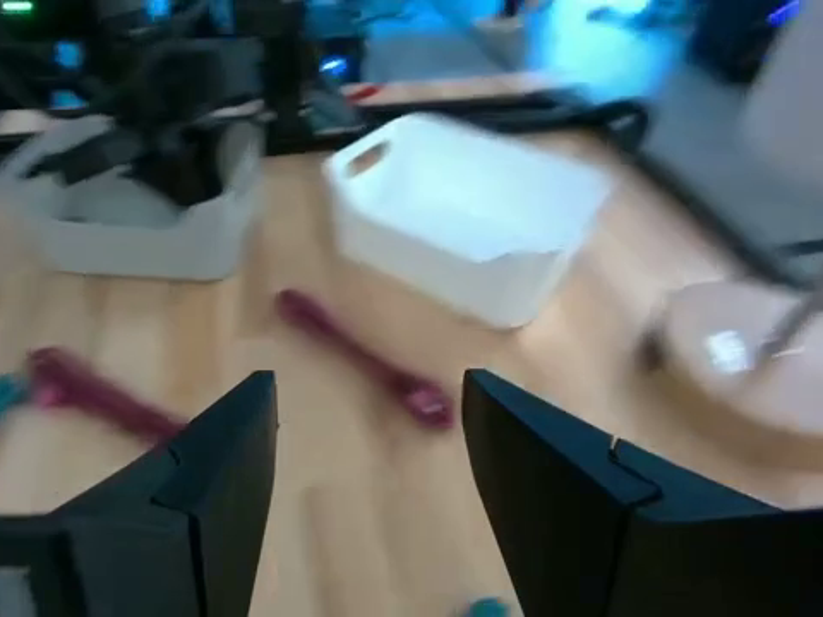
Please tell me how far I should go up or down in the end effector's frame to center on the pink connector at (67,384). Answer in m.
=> down 0.124
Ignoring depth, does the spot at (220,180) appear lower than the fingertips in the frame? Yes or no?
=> no
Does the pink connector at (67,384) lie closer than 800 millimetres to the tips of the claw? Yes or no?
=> yes
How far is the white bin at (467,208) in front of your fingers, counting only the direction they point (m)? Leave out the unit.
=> 0.425
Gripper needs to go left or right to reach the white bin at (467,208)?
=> right
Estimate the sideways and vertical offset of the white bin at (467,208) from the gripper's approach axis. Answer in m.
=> right 0.117; down 0.043
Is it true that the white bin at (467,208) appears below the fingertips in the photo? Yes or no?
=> no
